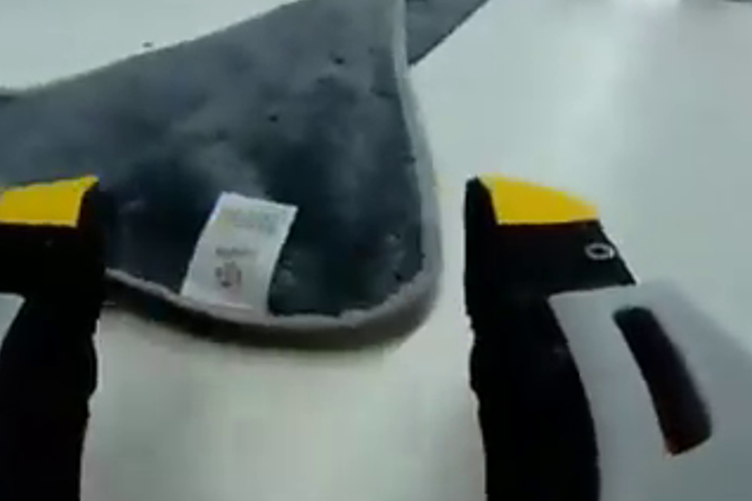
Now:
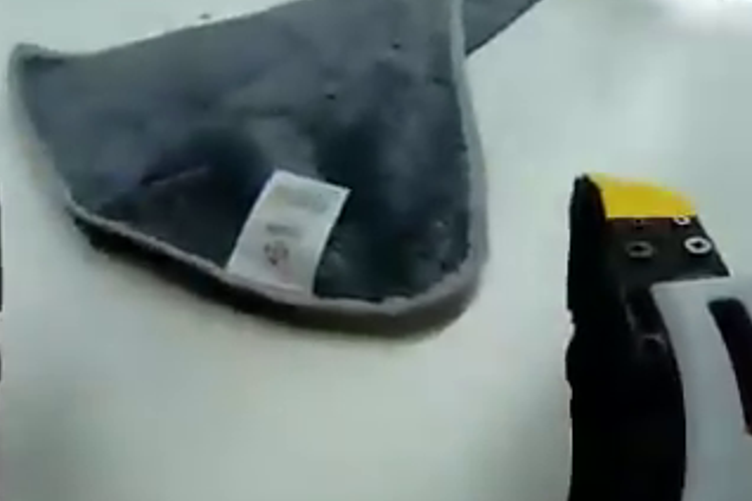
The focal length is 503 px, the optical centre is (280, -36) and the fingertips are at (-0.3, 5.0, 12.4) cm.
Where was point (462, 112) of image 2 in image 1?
[407, 124]
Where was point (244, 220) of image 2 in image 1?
[194, 245]
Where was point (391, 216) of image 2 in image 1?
[343, 232]
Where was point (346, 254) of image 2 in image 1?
[298, 271]
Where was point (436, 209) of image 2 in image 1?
[388, 223]
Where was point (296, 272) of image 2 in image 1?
[249, 293]
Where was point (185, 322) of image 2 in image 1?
[143, 348]
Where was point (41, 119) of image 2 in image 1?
out of view
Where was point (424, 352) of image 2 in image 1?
[387, 363]
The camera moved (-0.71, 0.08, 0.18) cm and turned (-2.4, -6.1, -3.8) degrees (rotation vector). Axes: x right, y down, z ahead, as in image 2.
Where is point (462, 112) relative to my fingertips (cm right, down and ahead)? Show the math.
In image 1: (407, 124)
Lens distortion: too large to triangulate
Depth by eye ~ 24.3 cm
Right of the camera ~ 9.5 cm
Down from the camera ~ 7.7 cm
From the fingertips = (right, down, depth) - fingertips = (9.5, 7.7, 24.3) - (-0.3, 5.0, 12.4) = (9.8, 2.7, 11.9) cm
Would the fingertips close on that exact spot? no
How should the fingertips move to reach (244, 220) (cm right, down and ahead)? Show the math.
In image 1: (194, 245)
Lens distortion: too large to triangulate
Depth by eye ~ 16.5 cm
Right of the camera ~ -1.3 cm
Down from the camera ~ 9.3 cm
From the fingertips = (right, down, depth) - fingertips = (-1.3, 9.3, 16.5) - (-0.3, 5.0, 12.4) = (-1.0, 4.3, 4.1) cm
Would the fingertips close on that exact spot? no
